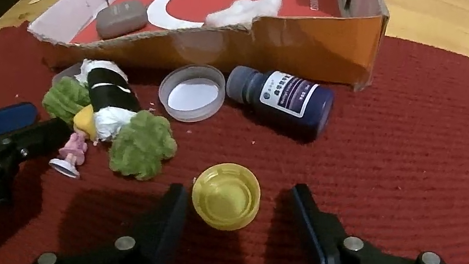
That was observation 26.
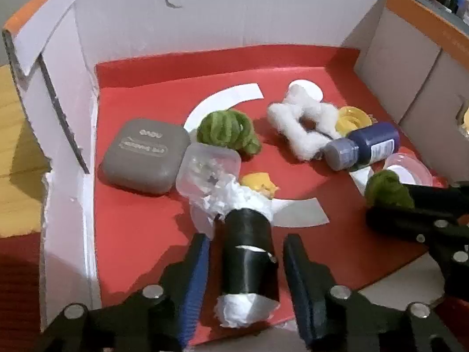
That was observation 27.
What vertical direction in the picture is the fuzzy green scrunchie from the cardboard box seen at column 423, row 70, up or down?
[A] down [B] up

A

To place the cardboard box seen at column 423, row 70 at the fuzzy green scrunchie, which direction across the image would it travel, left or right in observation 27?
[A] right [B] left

B

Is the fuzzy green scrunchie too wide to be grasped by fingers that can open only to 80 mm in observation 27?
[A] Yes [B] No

B

